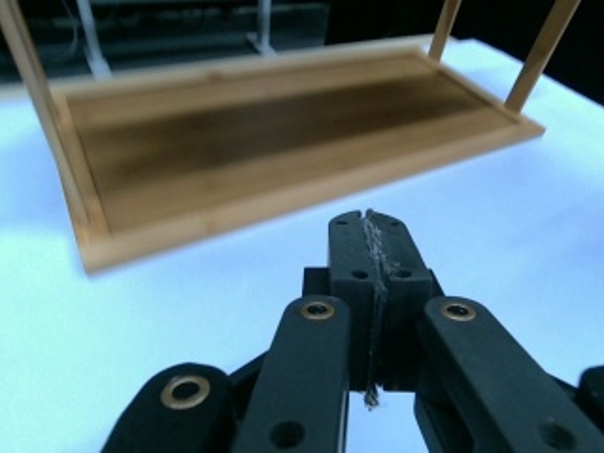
Camera-to-spot at x=327, y=176 range?
1. 34.8 centimeters 2. 50.0 centimeters
1
Camera-to-spot at x=289, y=27 range?
1. 116.7 centimeters 2. 233.7 centimeters
2
Camera-to-spot at x=455, y=338 range?
1. 3.7 centimeters 2. 6.4 centimeters
2
Camera-to-spot at x=369, y=370 range?
1. 8.2 centimeters 2. 14.4 centimeters 3. 25.4 centimeters 4. 44.5 centimeters
1
Camera-to-spot at x=327, y=208 range?
1. 17.3 centimeters 2. 61.7 centimeters 3. 9.2 centimeters 4. 32.7 centimeters
4
